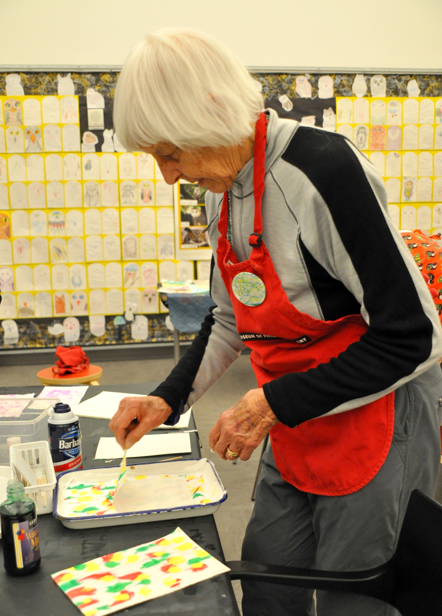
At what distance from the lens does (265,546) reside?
1067 millimetres

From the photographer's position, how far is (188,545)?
2.77 feet

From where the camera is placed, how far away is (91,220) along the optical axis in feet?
15.2

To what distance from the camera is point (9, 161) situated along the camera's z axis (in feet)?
14.7

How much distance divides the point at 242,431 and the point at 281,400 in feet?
0.33

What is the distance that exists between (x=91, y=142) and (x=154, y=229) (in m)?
0.93

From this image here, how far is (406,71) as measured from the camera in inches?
185

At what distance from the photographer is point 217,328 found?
1229 mm

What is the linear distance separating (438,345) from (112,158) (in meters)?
4.22

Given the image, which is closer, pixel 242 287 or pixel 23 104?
pixel 242 287

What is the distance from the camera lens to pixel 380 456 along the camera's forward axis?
0.88 metres

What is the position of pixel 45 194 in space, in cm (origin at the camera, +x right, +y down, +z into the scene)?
(-155, -100, 455)

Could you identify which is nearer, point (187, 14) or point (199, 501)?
point (199, 501)

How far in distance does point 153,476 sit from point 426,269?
1347 mm

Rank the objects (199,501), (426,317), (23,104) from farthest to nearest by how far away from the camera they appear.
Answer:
1. (23,104)
2. (199,501)
3. (426,317)

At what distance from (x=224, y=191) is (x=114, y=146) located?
3.88 meters

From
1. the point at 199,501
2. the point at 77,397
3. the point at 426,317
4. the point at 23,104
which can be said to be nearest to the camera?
the point at 426,317

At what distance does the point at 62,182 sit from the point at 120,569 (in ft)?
13.9

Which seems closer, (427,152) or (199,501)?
(199,501)

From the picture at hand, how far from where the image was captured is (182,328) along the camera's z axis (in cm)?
378

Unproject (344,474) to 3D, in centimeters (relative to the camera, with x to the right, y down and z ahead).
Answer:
(22, 29, 90)

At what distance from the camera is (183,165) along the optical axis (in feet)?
3.07

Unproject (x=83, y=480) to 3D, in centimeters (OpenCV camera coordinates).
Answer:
(-28, 35, 105)
